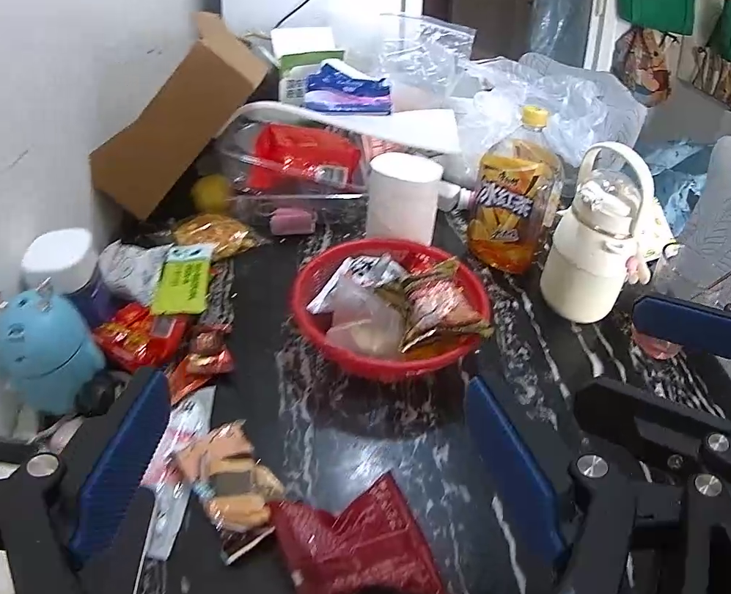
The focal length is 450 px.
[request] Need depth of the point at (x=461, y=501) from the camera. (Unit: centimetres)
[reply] Approx. 31.7cm
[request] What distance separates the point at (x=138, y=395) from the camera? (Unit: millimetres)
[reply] Approx. 92mm
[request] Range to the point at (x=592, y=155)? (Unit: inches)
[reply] Approx. 16.7in
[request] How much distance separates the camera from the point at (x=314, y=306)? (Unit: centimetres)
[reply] Approx. 40.9cm
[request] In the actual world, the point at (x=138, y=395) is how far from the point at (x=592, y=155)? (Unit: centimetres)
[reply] Approx. 47.7cm
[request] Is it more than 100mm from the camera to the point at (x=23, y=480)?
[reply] No
